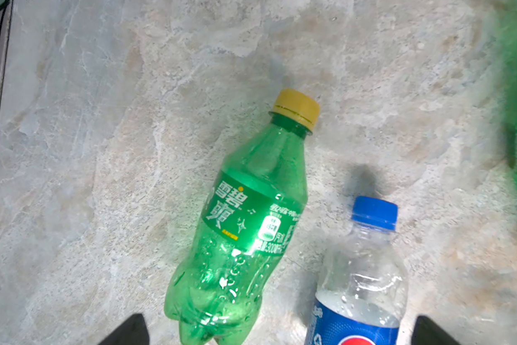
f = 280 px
(1) If columns are counted from the image's left edge, is the Pepsi bottle at (361, 295)'s column number minus the green plastic bottle at (256, 203)'s negative or positive?
Solution: positive
(2) Is the left half of the image free of the Pepsi bottle at (361, 295)?
Solution: yes
(3) Rotate this image 180 degrees: would the Pepsi bottle at (361, 295) then appear higher than the green plastic bottle at (256, 203)?
Solution: yes
